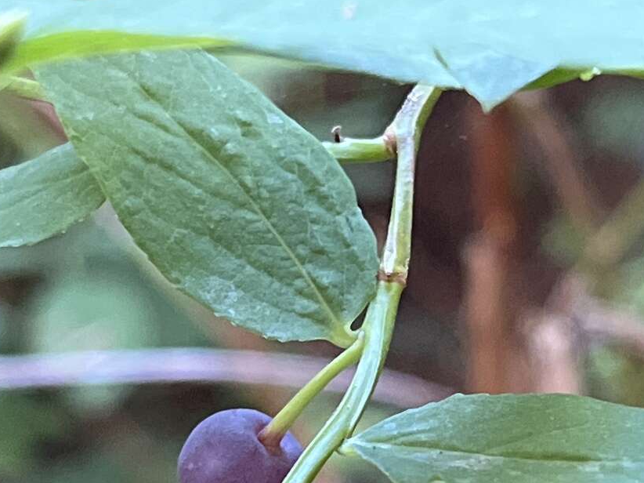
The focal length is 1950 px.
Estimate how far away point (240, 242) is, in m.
0.129
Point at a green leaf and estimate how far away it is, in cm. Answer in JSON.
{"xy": [223, 190], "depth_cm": 12.7}
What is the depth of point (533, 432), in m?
0.124
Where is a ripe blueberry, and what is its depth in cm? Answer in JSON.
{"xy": [233, 469], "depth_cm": 13.5}
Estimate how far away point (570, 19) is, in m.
0.094
